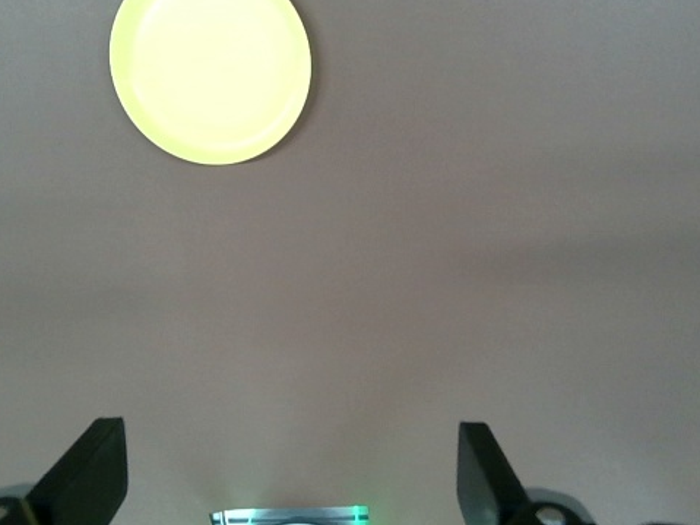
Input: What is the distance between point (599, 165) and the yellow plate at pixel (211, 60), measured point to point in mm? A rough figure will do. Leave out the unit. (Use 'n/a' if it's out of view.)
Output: 391
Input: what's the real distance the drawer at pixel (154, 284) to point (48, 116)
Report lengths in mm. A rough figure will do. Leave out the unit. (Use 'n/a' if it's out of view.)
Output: n/a
